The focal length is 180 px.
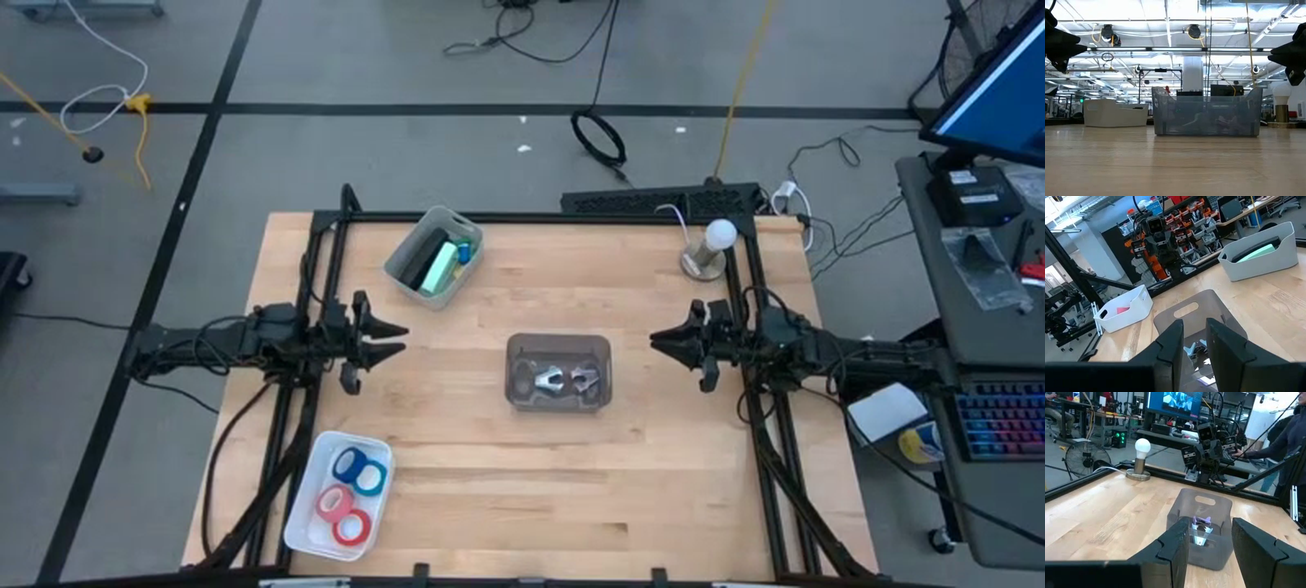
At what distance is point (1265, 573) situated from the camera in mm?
63

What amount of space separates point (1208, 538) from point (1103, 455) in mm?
2522

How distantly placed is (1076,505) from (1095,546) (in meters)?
0.16

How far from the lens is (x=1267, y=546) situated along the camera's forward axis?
6.4 centimetres

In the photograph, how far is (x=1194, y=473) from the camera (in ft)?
2.86

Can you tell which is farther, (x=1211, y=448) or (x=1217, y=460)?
(x=1217, y=460)

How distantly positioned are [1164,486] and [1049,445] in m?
4.23

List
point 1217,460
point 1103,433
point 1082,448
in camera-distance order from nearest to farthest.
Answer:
point 1217,460, point 1082,448, point 1103,433

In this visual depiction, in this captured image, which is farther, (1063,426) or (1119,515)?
(1063,426)

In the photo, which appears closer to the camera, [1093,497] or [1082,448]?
[1093,497]

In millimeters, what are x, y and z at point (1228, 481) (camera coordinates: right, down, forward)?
(310, -49, 1000)

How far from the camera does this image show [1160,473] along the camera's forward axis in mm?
790

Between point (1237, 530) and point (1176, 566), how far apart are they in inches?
1.66

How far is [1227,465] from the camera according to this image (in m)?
1.00

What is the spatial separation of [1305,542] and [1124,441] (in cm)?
514.4

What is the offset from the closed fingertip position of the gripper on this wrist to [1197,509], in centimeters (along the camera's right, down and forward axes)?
(3.9, 3.3, 37.6)

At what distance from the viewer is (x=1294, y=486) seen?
68.0 cm

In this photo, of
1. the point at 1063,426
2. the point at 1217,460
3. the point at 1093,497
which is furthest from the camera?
the point at 1063,426

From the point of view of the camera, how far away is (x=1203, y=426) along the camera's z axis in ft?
1.85

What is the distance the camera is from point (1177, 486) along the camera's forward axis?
0.71 metres

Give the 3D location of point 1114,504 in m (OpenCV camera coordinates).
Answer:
(-0.165, 0.039, 0.498)

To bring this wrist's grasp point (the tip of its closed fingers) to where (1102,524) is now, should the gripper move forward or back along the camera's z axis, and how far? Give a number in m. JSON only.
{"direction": "forward", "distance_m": 0.297}

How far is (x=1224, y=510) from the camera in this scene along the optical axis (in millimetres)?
467

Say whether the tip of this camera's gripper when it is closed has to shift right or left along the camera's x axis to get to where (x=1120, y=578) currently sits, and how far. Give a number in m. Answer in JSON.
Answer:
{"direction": "left", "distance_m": 0.032}

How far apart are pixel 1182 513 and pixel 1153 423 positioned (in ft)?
2.52

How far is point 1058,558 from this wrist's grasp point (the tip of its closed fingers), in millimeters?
301

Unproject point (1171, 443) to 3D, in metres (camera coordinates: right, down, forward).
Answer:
(-0.021, -0.280, 1.073)
